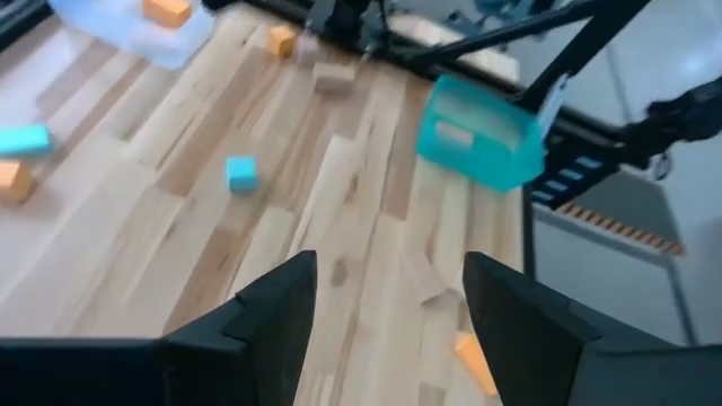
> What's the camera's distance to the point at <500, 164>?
0.531m
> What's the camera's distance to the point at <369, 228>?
0.476m
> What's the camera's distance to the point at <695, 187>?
2.407m
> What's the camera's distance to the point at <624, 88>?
2.601m
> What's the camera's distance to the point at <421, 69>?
0.651m
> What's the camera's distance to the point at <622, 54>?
2.850m
